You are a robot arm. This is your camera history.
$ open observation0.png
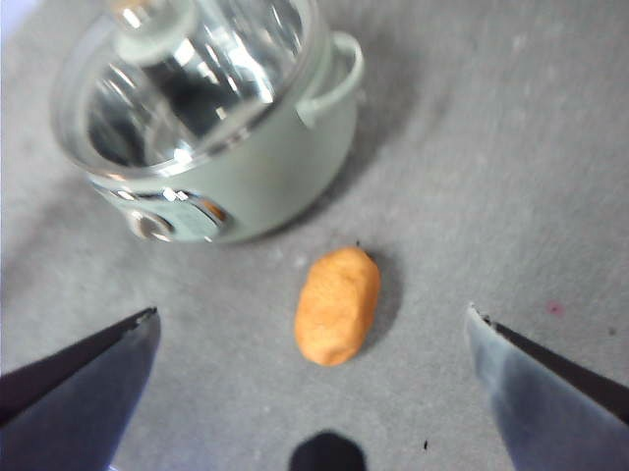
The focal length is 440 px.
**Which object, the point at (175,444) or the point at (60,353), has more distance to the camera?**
the point at (175,444)

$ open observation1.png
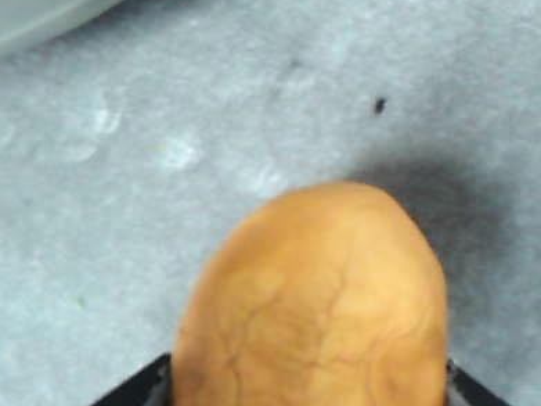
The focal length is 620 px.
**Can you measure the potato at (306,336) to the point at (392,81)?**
8.2 centimeters

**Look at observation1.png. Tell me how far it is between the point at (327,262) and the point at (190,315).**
2.7 centimeters

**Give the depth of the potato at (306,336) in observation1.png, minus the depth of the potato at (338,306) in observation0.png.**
-22.0 centimeters

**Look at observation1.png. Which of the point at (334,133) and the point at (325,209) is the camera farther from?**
the point at (334,133)

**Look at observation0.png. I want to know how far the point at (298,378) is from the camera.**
35.6 centimeters

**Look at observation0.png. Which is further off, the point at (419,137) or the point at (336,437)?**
the point at (419,137)

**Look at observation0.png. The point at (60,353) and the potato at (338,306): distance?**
23.1 centimeters

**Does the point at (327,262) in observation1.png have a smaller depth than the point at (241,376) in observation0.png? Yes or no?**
yes

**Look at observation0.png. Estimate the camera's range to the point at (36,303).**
47.1 centimeters

